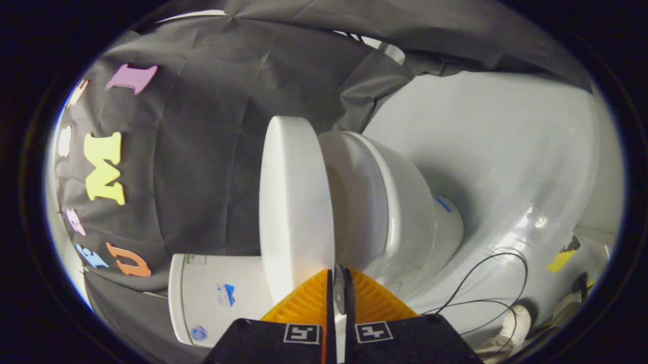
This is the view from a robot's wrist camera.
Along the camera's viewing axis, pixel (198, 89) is 63 centimeters out.
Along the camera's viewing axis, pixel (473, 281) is 32 centimeters out.
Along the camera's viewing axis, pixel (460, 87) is 43 centimeters out.
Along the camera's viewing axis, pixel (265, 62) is 66 centimeters out.
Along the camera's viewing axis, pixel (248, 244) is 113 centimeters out.
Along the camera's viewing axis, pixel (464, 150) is 43 centimeters out.
